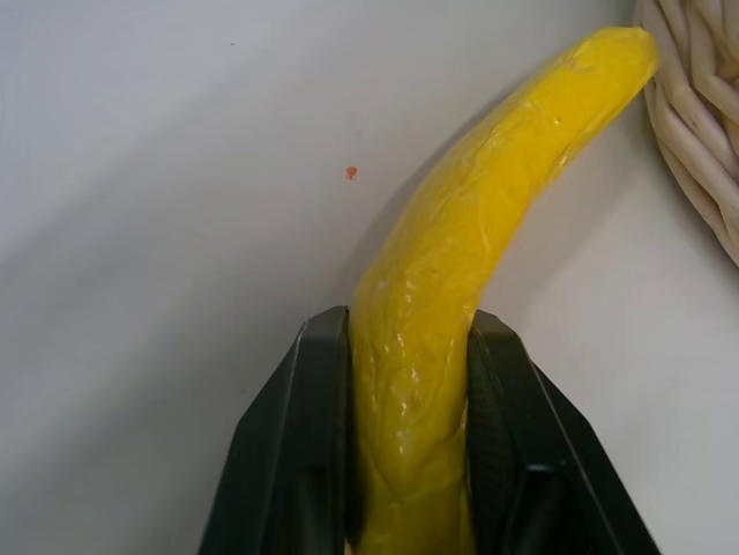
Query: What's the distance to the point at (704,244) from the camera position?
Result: 13.2 centimetres.
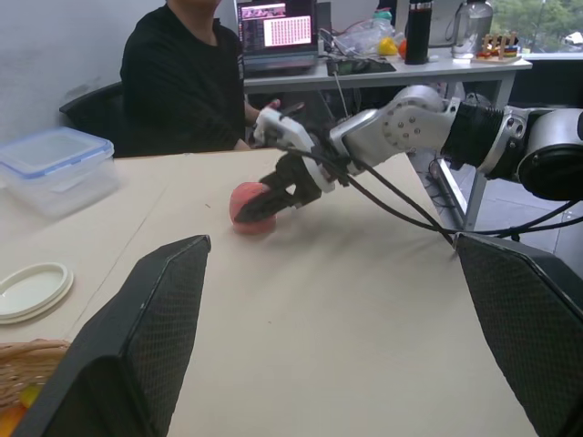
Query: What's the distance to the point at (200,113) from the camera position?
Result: 89.7 centimetres.
